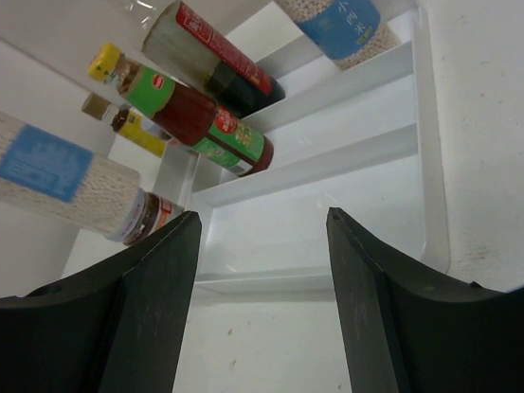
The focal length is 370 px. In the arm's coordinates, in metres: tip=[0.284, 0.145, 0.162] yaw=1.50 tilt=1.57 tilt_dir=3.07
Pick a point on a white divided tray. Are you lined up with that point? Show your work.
White divided tray: at (352, 133)
Going straight down, the gripper lands at: (427, 305)
Offset right in the picture ≈ -0.021 m
Offset up in the picture ≈ 0.160 m
Picture right, in the arm's axes = (cos(yaw), sin(yaw)) = (cos(1.50), sin(1.50)) = (0.071, 0.997)
Picture up, in the arm's axes = (-sin(yaw), cos(yaw)) = (-0.997, 0.071)
Move = offset right · picture right + offset up · picture up = -0.021 · (0.071, 0.997) + 0.160 · (-0.997, 0.071) = (-0.161, -0.010) m
Target = tip + move = (0.284, 0.145) + (-0.161, -0.010) = (0.123, 0.135) m
Length of the move = √((-0.161)² + (-0.010)²) = 0.161 m
Lined up (within 0.02 m)? 0.161 ≥ 0.02, so no
